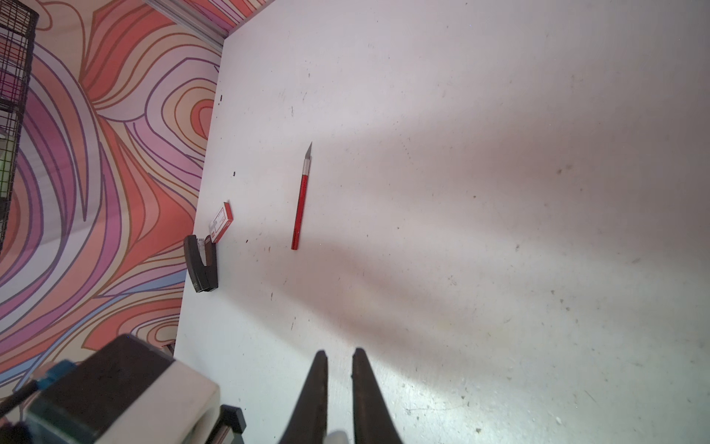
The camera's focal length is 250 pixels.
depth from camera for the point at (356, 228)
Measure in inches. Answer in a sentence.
The distance between the lens and the point at (356, 228) is 11.0 inches.
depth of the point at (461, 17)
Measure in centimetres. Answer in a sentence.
In camera coordinates, the point at (461, 17) has a depth of 23.2 centimetres.
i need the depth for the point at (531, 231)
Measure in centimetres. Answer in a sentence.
The z-distance from the camera to the point at (531, 231) is 18.0 centimetres.
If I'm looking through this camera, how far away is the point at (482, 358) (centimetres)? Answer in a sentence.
From the viewpoint of this photo, the point at (482, 358) is 19.0 centimetres away.
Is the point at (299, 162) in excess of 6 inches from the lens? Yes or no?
yes
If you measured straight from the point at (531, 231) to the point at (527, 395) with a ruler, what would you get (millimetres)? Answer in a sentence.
The point at (531, 231) and the point at (527, 395) are 106 millimetres apart.
